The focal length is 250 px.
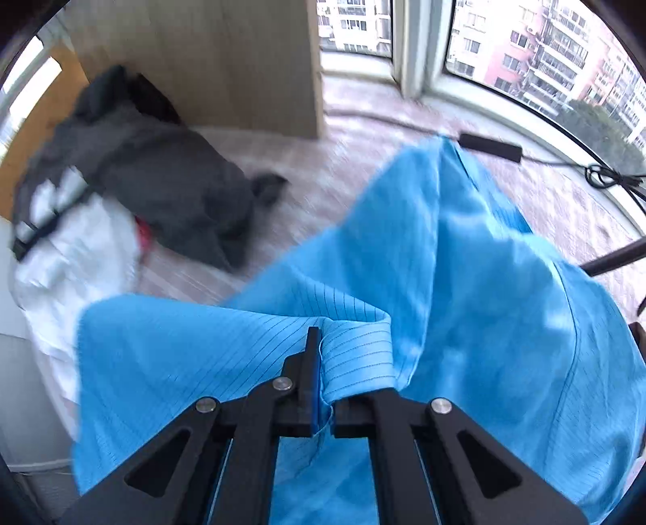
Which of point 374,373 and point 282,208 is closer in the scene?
point 374,373

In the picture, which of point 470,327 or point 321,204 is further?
point 321,204

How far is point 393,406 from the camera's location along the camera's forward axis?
67mm

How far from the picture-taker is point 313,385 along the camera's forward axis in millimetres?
77

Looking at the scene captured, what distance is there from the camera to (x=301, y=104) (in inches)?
7.48

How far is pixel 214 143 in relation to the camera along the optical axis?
233mm

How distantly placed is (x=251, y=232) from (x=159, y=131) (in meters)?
0.139

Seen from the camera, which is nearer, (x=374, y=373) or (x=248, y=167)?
(x=374, y=373)

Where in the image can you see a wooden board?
(226, 60)

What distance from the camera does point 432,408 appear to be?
0.210 ft

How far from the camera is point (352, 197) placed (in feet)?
0.616

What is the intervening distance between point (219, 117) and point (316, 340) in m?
0.261

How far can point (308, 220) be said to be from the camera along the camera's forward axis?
18.8cm

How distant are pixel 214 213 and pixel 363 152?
13.7 cm

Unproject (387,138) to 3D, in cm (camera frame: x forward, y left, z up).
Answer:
(19.8, -5.7, 11.8)

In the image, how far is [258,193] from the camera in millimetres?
203

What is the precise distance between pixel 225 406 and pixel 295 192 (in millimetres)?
168

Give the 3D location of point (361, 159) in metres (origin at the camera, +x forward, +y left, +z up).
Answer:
(0.196, -0.031, 0.093)
